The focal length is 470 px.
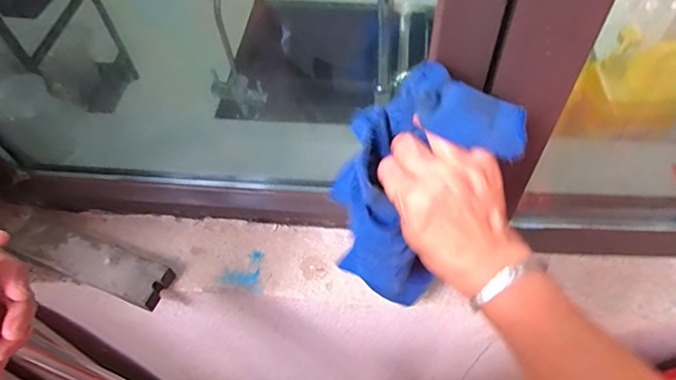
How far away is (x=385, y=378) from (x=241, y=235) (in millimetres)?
472

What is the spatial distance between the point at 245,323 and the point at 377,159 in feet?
1.381

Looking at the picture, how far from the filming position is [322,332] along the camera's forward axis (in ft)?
2.228

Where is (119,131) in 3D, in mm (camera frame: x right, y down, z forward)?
(-344, -92, 764)

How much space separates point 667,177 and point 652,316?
187mm

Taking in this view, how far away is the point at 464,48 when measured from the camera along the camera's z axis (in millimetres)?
367

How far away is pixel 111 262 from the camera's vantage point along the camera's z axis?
57.1 centimetres

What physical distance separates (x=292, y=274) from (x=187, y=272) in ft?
0.429

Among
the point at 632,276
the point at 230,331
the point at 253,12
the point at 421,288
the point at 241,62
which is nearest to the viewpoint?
the point at 421,288

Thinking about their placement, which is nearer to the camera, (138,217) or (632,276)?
(632,276)

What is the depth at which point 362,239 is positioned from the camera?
386mm

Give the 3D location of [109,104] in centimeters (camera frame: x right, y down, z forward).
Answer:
(-44.0, -16.5, 93.4)

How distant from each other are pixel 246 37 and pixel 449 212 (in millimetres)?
862

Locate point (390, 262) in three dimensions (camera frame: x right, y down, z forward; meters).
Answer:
(0.044, 0.061, 0.391)

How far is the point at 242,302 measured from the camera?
605 mm

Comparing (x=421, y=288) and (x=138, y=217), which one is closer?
(x=421, y=288)

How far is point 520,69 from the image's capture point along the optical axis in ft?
1.125

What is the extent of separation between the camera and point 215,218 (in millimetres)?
627

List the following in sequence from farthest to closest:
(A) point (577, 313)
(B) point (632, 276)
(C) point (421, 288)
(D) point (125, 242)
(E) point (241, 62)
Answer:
(E) point (241, 62) > (D) point (125, 242) > (B) point (632, 276) > (C) point (421, 288) > (A) point (577, 313)

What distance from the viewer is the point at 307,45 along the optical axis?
0.949m

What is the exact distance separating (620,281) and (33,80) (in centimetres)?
77.3

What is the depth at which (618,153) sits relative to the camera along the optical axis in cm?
62.7
